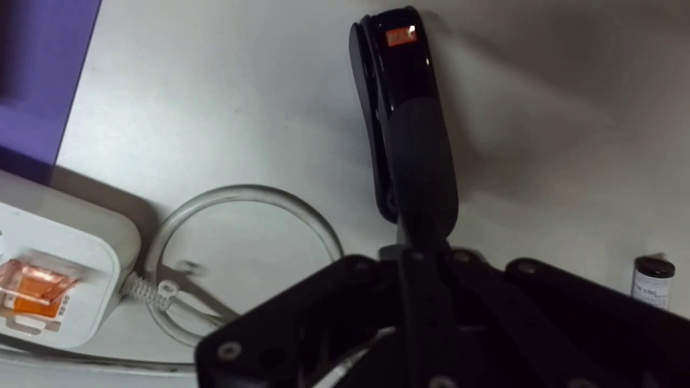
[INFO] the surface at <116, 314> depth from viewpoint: 26.9cm
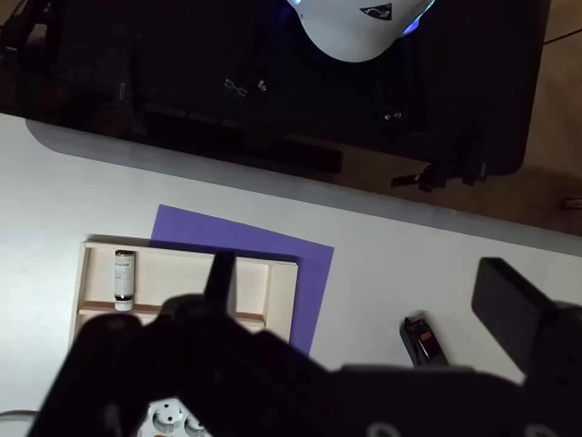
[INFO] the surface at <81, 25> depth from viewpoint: 68.4cm
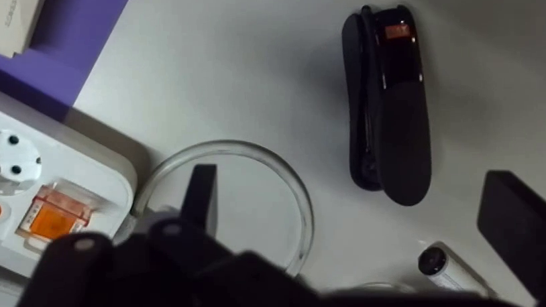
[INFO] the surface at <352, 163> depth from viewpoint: 36.3cm
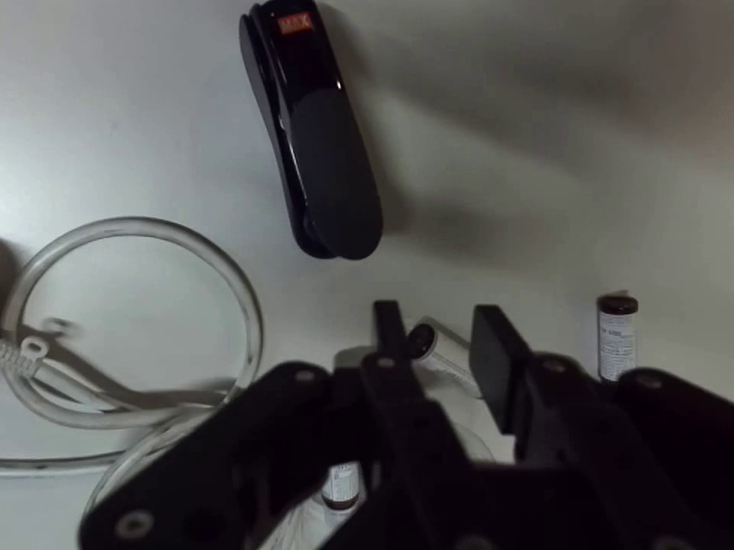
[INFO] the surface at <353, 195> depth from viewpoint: 27.3cm
